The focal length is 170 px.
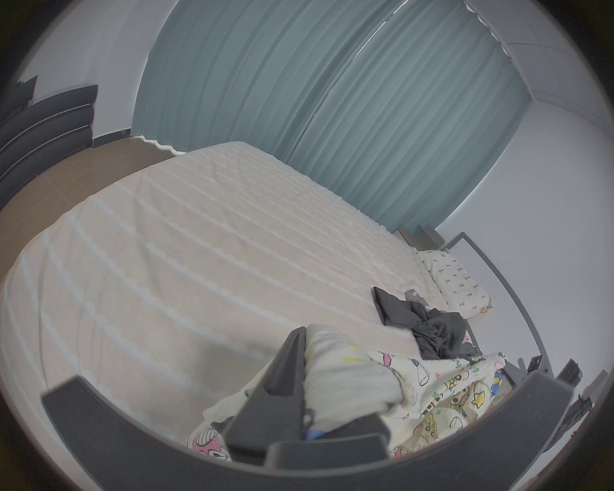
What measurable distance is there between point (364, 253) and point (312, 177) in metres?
0.890

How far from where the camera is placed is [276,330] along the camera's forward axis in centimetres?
27.5

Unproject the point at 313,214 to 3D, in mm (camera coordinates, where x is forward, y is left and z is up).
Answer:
(694, -33, 132)

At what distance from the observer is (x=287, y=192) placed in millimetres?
707

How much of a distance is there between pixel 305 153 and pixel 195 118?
39.31 inches

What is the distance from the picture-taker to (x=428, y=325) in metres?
0.431

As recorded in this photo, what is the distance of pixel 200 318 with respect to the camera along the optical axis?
218 mm

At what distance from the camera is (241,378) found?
0.188 metres

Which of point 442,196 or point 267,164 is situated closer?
point 267,164

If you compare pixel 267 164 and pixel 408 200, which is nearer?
pixel 267 164

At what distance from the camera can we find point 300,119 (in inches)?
40.59

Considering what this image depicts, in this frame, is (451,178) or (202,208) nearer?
(202,208)

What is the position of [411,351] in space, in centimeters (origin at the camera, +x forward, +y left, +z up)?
(40.3, -32.7, -33.0)

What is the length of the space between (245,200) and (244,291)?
1.036ft

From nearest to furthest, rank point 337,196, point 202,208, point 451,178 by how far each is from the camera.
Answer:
1. point 202,208
2. point 337,196
3. point 451,178

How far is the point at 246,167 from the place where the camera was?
681mm

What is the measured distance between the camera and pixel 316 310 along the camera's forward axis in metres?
0.353

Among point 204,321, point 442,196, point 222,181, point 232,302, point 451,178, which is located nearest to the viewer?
point 204,321

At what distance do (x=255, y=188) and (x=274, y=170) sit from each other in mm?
308

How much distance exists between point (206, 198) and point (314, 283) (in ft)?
1.232

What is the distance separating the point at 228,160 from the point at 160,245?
541 mm

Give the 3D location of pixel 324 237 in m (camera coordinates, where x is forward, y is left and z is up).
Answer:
(0.597, -0.065, 0.027)

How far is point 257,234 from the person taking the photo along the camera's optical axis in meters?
0.424
